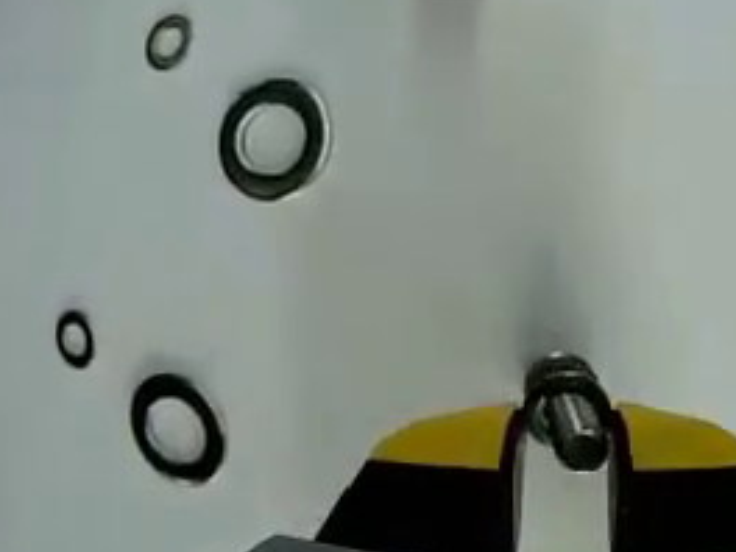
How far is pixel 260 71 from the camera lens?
0.169 m

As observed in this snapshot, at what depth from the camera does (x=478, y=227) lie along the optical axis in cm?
15.5

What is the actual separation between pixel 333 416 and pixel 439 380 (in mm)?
32

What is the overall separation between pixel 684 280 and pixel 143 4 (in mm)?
193

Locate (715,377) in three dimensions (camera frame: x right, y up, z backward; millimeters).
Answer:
(91, -32, -140)

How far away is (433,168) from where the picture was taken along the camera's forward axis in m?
0.157

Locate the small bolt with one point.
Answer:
(567, 408)

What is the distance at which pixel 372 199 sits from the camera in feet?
0.528

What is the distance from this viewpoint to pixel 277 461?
16.7 centimetres

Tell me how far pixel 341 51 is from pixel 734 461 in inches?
5.67

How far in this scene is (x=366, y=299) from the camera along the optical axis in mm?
161

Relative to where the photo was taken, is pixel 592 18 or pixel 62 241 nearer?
pixel 592 18

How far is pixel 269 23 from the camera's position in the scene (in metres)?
0.169

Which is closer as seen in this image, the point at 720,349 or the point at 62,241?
the point at 720,349

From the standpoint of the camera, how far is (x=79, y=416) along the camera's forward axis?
184 millimetres

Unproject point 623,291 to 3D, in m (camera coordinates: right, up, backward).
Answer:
(0.066, -0.005, -0.146)

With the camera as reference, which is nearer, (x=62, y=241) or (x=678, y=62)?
(x=678, y=62)

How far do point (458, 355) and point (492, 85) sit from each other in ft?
0.244
